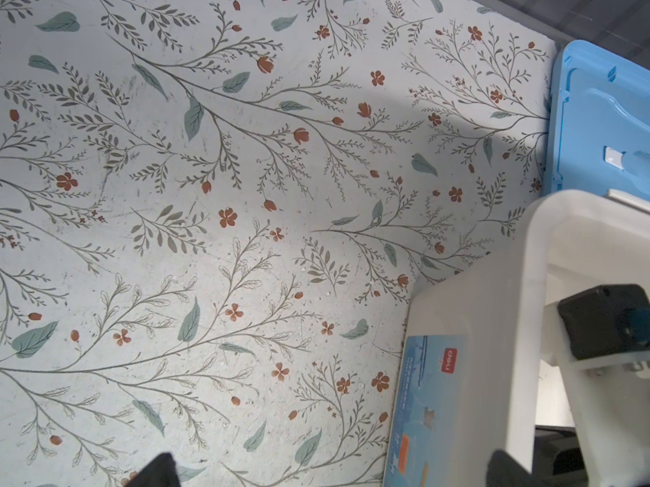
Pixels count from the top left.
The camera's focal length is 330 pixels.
In the plane normal to the approach direction, the tool must move to align with the large white plastic tub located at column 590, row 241 by fifteen centimetres to the right and two centimetres up.
The estimated depth of the large white plastic tub from the camera is nineteen centimetres.
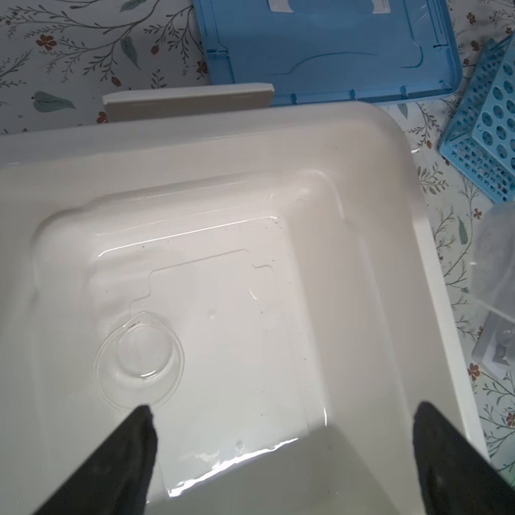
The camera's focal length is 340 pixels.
In the plane normal to the approach direction, the tool must move to align with the blue lid located at column 321, row 7 by five centimetres to the right and thirteen centimetres up.
The estimated depth of the large white plastic tub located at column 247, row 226 from the camera is thirty-five centimetres.
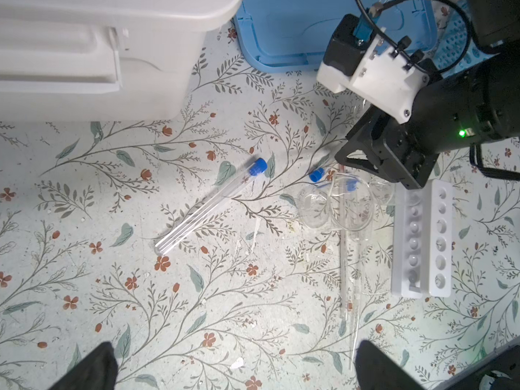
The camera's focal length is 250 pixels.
In the plane normal to the approach direction, the tool must move to align with the blue cap located at column 260, row 166 by three centimetres to the right and one centimetre up.
The estimated depth of the blue cap located at column 260, row 166 from the camera is twenty-nine centimetres.
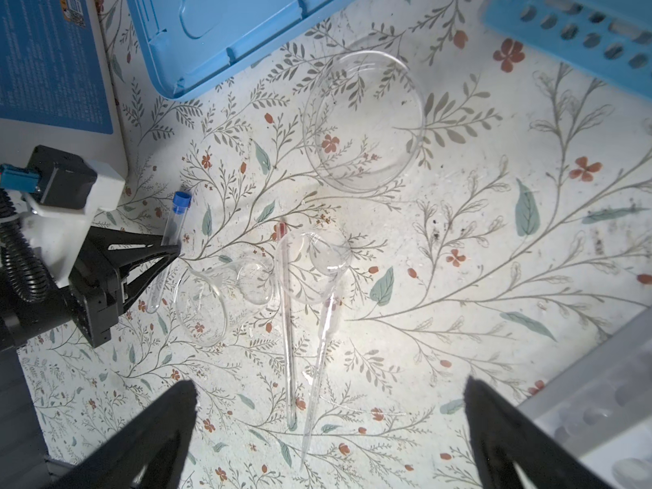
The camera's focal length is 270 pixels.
The estimated depth of the tube located at column 183, row 197 from the camera is twenty-nine centimetres.
